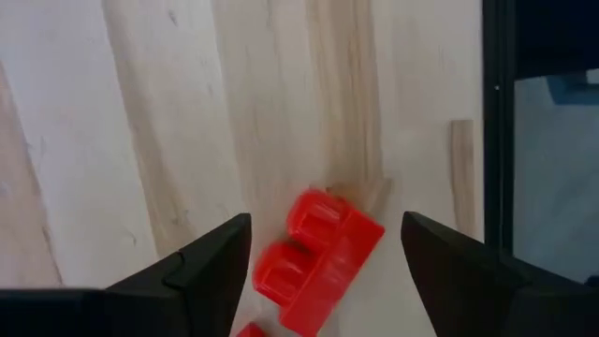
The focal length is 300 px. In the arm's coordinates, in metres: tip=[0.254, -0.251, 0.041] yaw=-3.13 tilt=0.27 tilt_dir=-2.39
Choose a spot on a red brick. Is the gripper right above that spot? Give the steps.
Red brick: at (318, 259)
Going straight down, the gripper lands at: (311, 202)
Offset right in the picture ≈ 0.003 m
Offset up in the picture ≈ -0.026 m
Picture right, in the arm's axes = (cos(yaw), sin(yaw)) = (cos(-3.13), sin(-3.13)) = (-1.000, -0.012)
Picture up, in the arm's axes = (-sin(yaw), cos(yaw)) = (0.012, -1.000)
Move = offset right * picture right + offset up * picture up = 0.003 * (-1.000, -0.012) + (-0.026) * (0.012, -1.000) = (-0.003, 0.026) m
Goal = tip + move = (0.254, -0.251) + (-0.003, 0.026) = (0.251, -0.225) m
Distance to move = sqrt((-0.003)^2 + 0.026^2) = 0.026 m
Lined up (within 0.02 m)? 0.026 >= 0.02, so no
